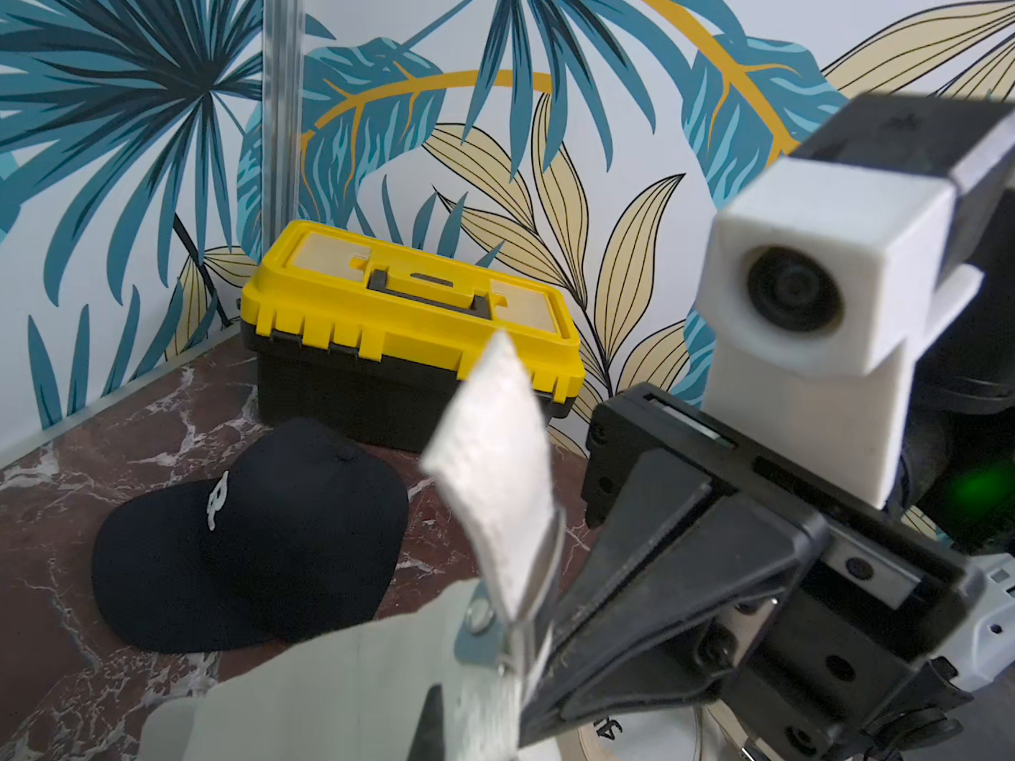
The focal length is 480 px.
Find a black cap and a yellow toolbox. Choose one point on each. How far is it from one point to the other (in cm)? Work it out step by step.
Black cap: at (259, 555), depth ≈ 35.8 cm
Yellow toolbox: at (369, 318), depth ≈ 47.6 cm
Difference across the image ≈ 19.9 cm
Depth difference = 47.6 - 35.8 = 11.8 cm
Straight-line distance = √(difference across the image² + depth difference²) = √(19.9² + 11.8²) = 23.1 cm
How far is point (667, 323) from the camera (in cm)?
61.5
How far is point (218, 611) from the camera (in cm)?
37.8
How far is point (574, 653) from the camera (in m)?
0.114
